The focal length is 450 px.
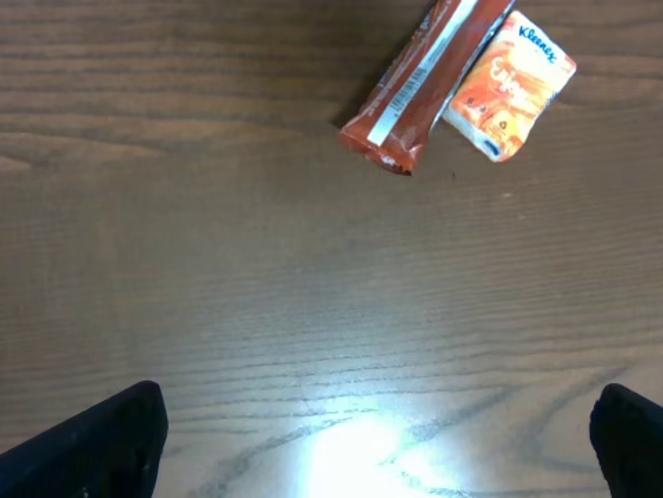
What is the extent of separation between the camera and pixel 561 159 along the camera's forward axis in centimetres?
28.7

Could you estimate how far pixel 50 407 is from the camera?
284 millimetres

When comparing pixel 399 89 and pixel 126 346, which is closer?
pixel 399 89

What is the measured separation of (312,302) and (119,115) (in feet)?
0.531

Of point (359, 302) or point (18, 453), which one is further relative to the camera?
point (359, 302)

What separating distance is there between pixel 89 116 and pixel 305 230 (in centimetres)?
14.5

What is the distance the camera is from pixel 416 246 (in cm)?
28.6

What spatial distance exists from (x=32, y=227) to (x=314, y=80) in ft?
0.622

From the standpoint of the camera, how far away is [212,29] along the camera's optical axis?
282 millimetres

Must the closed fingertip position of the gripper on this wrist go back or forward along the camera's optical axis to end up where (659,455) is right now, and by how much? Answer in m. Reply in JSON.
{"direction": "back", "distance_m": 0.026}

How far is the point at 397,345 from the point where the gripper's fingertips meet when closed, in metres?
0.197

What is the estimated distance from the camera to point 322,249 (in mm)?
285

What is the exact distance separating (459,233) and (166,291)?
0.612 feet

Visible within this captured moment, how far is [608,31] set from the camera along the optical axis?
0.286m

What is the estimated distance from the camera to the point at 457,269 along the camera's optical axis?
28.7cm

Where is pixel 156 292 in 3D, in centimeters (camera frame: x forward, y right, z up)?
(28.4, -10.5, -2.7)

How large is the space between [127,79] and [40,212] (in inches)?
3.70

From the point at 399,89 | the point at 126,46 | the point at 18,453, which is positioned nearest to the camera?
the point at 18,453

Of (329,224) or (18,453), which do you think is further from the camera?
(329,224)

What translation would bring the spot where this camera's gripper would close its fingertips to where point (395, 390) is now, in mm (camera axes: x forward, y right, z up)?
(193, 33, -58)

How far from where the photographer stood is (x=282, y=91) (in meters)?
0.283

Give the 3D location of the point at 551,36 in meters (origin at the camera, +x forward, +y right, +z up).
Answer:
(0.285, 0.147, 0.142)

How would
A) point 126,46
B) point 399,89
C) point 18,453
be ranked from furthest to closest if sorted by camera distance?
point 126,46 > point 399,89 > point 18,453

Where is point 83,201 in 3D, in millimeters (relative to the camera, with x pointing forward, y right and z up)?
(282, -147, 28)

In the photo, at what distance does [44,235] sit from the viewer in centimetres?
28.2

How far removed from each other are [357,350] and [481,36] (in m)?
0.204

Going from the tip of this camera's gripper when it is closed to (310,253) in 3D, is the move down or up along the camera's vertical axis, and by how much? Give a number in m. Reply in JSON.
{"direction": "up", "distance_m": 0.031}
